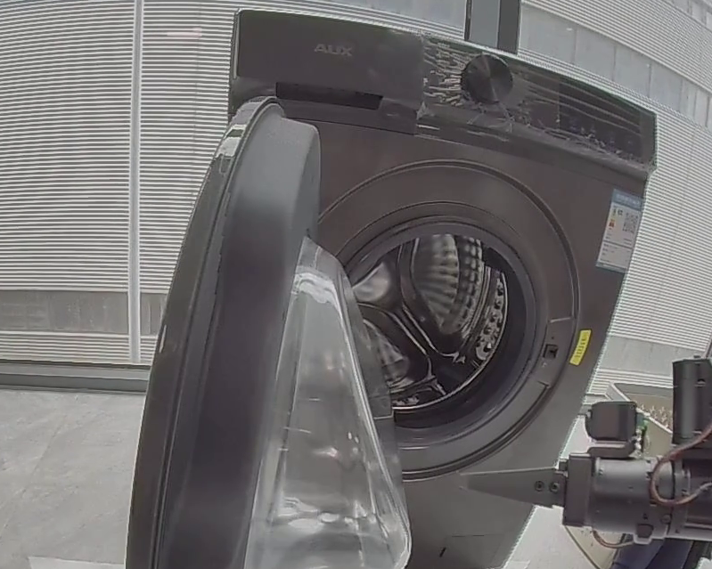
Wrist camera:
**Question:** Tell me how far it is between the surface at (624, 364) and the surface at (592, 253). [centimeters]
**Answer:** 145 centimeters

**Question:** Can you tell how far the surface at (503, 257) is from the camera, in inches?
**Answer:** 26 inches

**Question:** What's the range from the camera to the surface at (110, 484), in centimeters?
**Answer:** 83 centimeters

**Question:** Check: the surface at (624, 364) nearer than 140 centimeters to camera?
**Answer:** no

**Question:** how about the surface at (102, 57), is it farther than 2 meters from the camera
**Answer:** no

